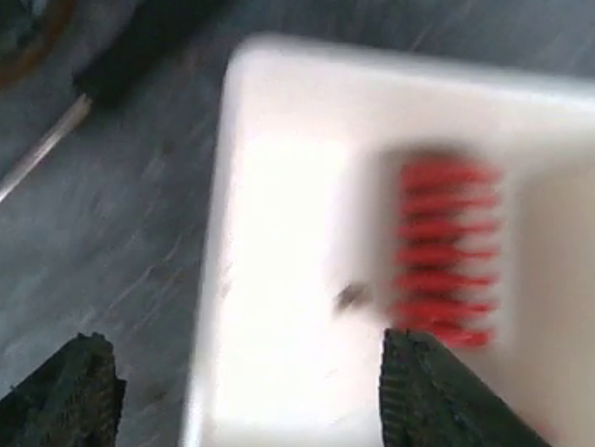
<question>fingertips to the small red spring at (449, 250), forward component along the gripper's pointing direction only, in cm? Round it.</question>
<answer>10 cm.</answer>
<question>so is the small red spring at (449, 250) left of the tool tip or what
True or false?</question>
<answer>False.</answer>
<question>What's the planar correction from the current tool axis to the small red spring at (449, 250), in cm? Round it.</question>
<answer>6 cm to the right / 4 cm down.</answer>
